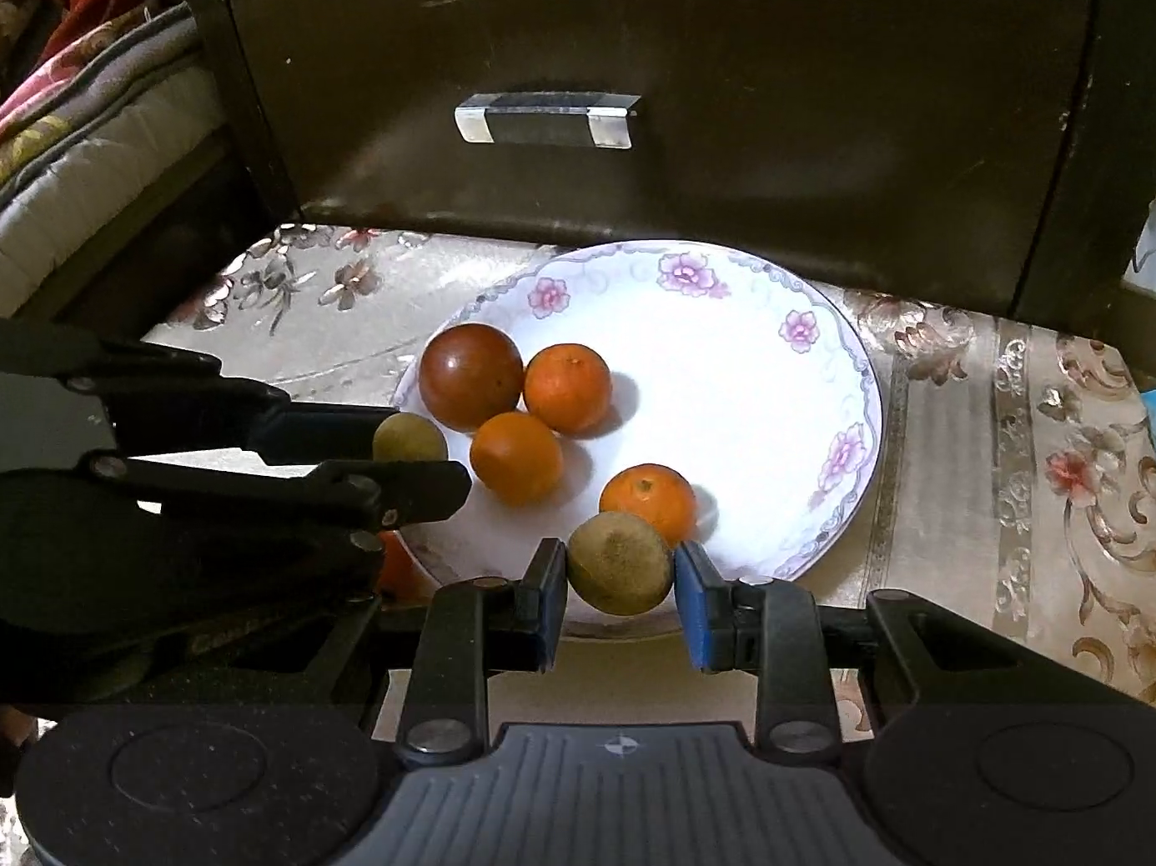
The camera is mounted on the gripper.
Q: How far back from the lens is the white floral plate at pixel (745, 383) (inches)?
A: 9.5 inches
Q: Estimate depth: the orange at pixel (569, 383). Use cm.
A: 22.5 centimetres
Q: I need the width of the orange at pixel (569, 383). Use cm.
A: 3.2 centimetres
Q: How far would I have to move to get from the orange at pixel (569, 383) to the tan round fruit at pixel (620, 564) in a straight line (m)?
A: 0.102 metres
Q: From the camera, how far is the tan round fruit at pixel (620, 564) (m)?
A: 0.135 metres
